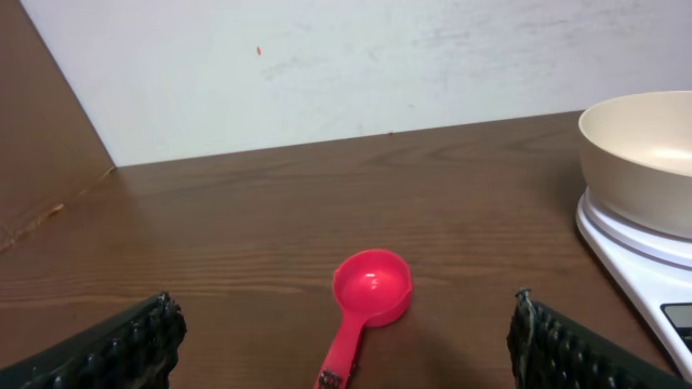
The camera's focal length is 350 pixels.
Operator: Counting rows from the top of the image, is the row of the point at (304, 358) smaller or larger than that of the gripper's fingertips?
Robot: Larger.
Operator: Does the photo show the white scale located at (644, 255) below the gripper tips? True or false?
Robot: False.
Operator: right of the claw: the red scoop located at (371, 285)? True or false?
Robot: True.
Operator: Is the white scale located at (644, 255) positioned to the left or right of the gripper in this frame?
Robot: right
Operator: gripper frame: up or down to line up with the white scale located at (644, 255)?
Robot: down
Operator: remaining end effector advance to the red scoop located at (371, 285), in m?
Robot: 0.170
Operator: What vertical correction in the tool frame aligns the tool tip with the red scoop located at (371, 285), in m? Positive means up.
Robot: -0.134
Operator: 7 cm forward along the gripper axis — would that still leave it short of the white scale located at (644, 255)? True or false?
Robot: True.
